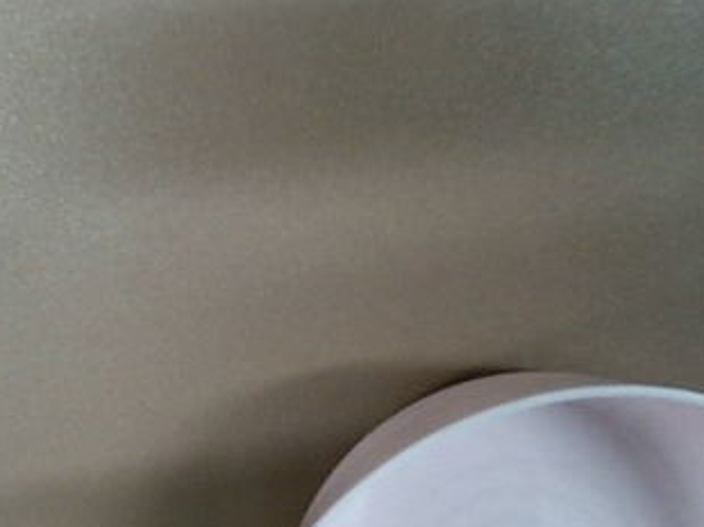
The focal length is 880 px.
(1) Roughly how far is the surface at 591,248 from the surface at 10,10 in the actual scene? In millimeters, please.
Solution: Around 117 mm, point to point.
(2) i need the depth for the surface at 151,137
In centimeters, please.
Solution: The depth is 16.5 cm.
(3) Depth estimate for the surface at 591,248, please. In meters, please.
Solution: Approximately 0.177 m.
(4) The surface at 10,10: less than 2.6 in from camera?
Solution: No
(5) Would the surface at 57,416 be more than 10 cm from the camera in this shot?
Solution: Yes
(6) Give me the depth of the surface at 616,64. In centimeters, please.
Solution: That's 17.2 cm.
